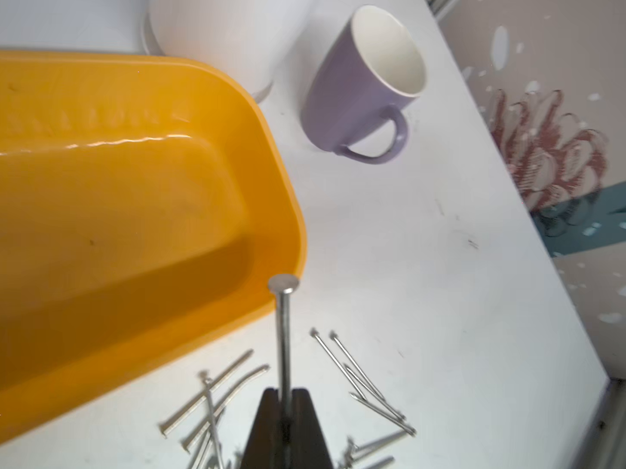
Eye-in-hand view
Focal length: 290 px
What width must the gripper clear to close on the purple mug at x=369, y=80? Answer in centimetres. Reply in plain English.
Measured across, the purple mug at x=369, y=80 comes to 8.2 cm.

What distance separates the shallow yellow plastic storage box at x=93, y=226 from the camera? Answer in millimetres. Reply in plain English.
The z-distance from the camera to the shallow yellow plastic storage box at x=93, y=226 is 195 mm.

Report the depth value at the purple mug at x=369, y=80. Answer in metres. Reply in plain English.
From where the picture was taken, the purple mug at x=369, y=80 is about 0.222 m away.

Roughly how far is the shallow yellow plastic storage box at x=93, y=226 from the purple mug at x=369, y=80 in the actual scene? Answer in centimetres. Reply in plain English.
The segment joining the shallow yellow plastic storage box at x=93, y=226 and the purple mug at x=369, y=80 has a length of 22.1 cm.

